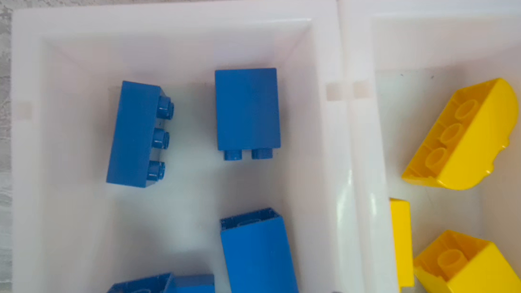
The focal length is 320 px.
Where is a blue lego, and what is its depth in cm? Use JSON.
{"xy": [246, 88], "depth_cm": 16.1}
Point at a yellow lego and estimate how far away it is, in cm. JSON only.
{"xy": [452, 163], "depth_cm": 16.2}
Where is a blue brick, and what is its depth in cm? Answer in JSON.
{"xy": [252, 234], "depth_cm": 15.4}
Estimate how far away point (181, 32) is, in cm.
11.8
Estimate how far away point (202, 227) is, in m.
0.185
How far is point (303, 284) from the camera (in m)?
0.152
